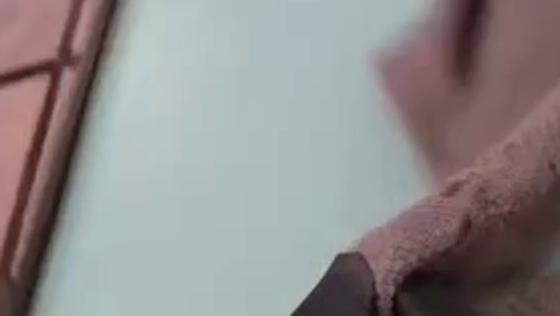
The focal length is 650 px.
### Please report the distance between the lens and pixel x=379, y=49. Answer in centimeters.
The camera sees pixel x=379, y=49 at a depth of 54.1 centimeters.

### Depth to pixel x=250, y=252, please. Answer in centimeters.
The camera is separated from pixel x=250, y=252 by 52.0 centimeters.

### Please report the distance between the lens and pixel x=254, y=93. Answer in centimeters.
The range from the camera to pixel x=254, y=93 is 59.7 centimeters.

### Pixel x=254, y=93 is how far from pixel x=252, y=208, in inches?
The segment joining pixel x=252, y=208 and pixel x=254, y=93 has a length of 4.5 inches.

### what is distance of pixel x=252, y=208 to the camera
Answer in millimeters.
Pixel x=252, y=208 has a depth from the camera of 539 millimeters.

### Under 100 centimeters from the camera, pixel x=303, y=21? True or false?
true

